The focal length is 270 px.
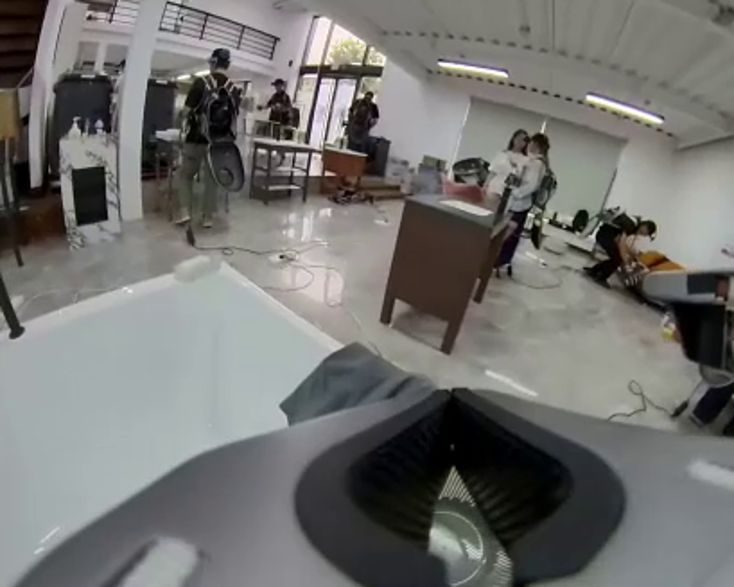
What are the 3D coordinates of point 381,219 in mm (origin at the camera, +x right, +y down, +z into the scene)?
(169, -974, 3528)

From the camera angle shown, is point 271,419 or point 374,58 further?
point 374,58

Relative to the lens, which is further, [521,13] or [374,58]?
[374,58]

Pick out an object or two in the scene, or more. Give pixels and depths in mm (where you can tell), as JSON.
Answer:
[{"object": "cloth", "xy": [345, 377], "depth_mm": 521}, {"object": "tub", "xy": [79, 397]}]

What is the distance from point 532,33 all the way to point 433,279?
11.027 ft

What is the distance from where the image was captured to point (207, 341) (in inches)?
27.14

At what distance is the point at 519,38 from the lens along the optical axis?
6.967 ft

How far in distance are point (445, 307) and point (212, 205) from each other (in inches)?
90.03

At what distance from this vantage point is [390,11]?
8.203ft

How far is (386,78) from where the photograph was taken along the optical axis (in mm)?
4684

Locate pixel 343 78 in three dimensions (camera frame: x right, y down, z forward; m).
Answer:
(-0.749, -4.536, 4.872)

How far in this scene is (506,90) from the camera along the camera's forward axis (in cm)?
369.9

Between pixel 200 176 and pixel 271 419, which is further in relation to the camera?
pixel 200 176

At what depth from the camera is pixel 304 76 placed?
5307mm

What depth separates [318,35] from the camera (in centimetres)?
474.6

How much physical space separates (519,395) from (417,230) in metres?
0.973

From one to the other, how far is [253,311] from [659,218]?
19.279 ft

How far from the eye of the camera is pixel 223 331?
682 mm
